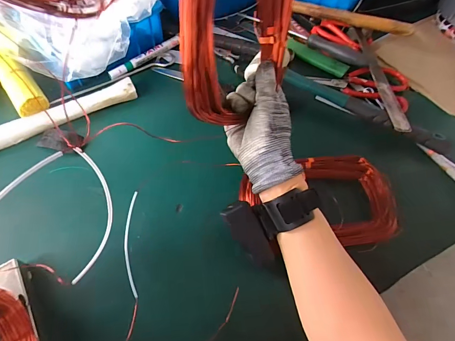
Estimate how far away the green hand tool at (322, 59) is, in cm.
50.4
